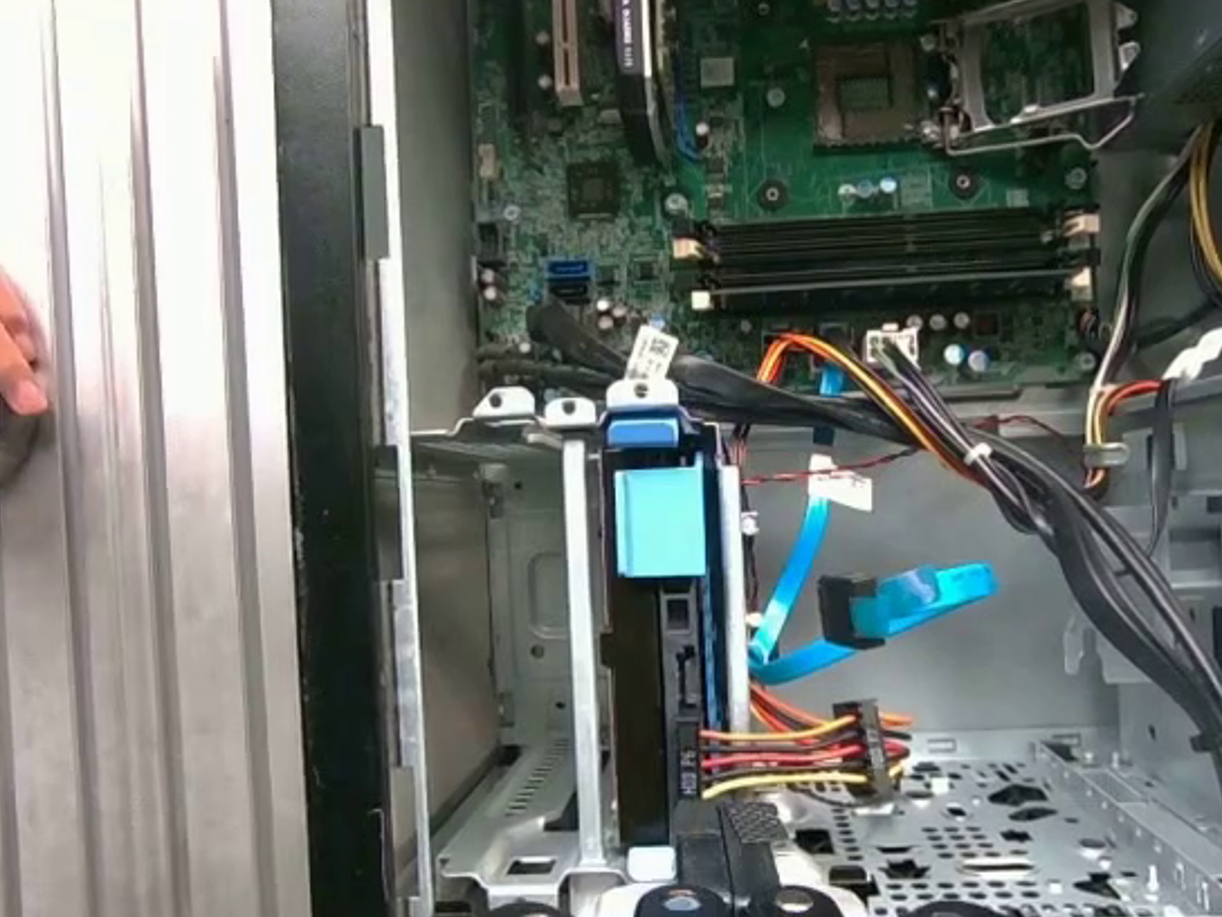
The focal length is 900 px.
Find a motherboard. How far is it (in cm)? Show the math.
Pixel: (742, 144)
Edge pixels: (475, 169), (1092, 169)
Span in the image = 1092 - 475 = 617 px
True span ≈ 24.3 cm
Distance from the camera = focal length * true span / span in the image = 900 * 24.3 / 617 = 35.4 cm
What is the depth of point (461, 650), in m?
0.325
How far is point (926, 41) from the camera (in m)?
0.347
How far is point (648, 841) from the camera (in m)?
0.219
